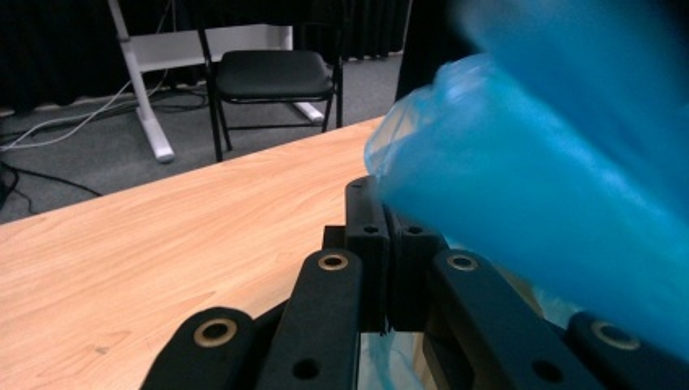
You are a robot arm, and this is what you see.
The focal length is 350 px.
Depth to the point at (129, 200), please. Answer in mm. 410 millimeters
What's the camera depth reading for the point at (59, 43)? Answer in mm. 1585 millimeters
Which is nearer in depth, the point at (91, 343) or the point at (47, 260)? The point at (91, 343)
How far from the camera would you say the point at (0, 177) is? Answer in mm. 1272 millimeters
